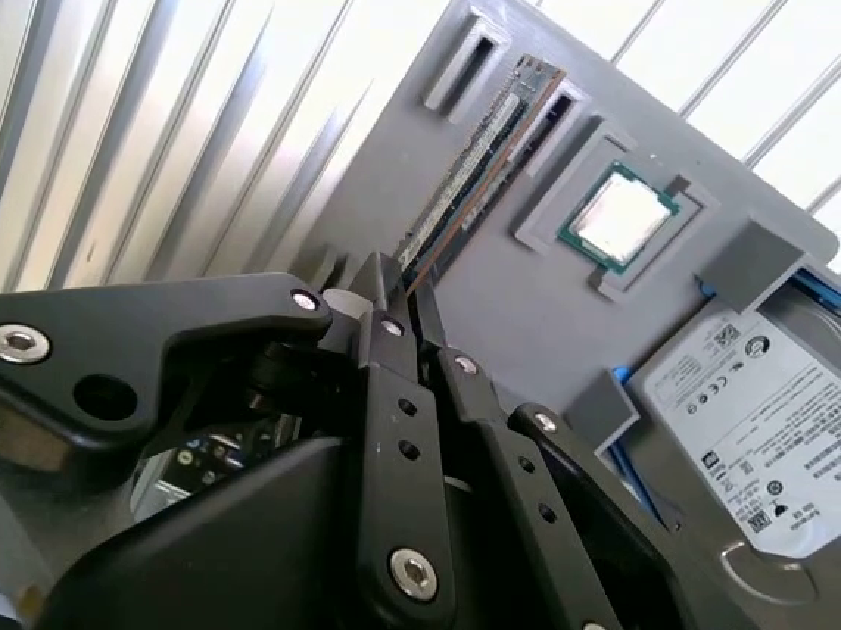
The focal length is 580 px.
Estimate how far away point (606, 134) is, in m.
0.228
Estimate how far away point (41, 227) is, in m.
0.272
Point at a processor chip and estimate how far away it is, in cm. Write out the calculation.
Pixel: (623, 212)
Endpoints: (590, 256), (647, 185)
Size in the image = √((647 - 590)² + (256 - 185)²) = 91 px
Physical size ≈ 3.6 cm
Distance = focal length × physical size / size in the image = 580 × 3.6 / 91 = 22.9 cm
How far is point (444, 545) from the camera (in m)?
0.069
